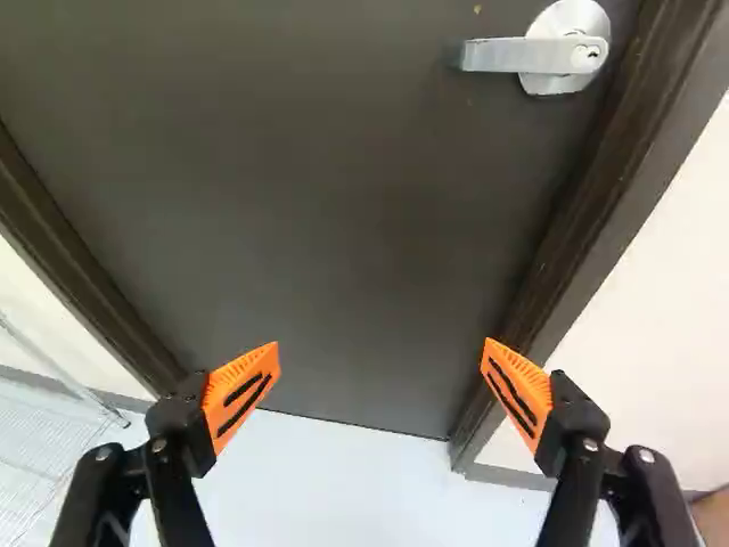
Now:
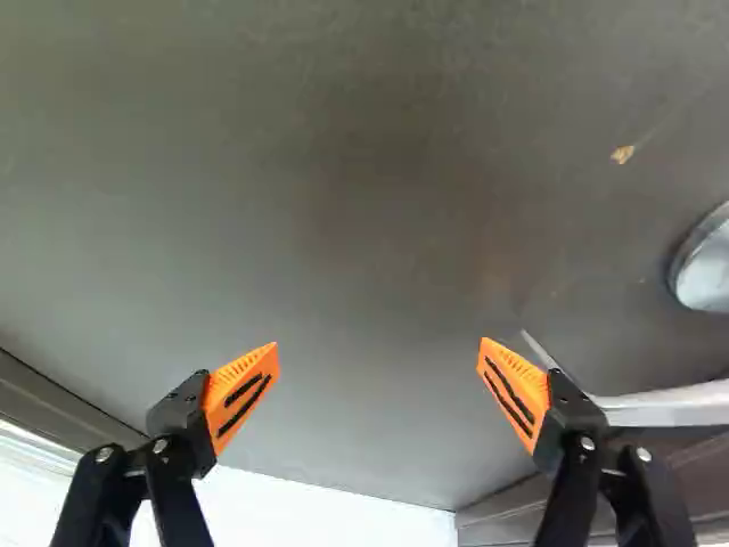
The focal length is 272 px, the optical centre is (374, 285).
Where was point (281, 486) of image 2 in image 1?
[294, 419]
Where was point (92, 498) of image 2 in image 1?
on the gripper
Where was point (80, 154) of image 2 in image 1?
[243, 39]
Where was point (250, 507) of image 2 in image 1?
[266, 436]
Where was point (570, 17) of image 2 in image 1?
out of view
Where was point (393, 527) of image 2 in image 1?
[394, 450]
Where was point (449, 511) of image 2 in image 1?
[444, 436]
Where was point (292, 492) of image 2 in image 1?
[304, 424]
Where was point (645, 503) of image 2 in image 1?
on the gripper
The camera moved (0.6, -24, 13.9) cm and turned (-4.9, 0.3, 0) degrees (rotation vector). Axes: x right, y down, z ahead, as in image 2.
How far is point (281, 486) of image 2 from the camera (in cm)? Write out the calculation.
Same point in image 1: (294, 419)
Lens distortion: small
Without the rotation = (294, 419) rotated by (4.9, -0.3, 0) degrees = (295, 391)
Shift in y = 391 - 486 = -95 px
Pixels from centre = 391 - 285 = 106 px
Depth = (focal length * move down - pixels from centre * move ahead) / shift = (272 * (-24) - 106 * 13.9) / (-95) = (-6528 - 1473.4) / (-95) = -8001.4 / (-95) = 84.2 cm
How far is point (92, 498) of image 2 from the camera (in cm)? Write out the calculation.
Same point in image 1: it moves with the camera, so can't triangulate
Depth by eye ~ 8.3 cm
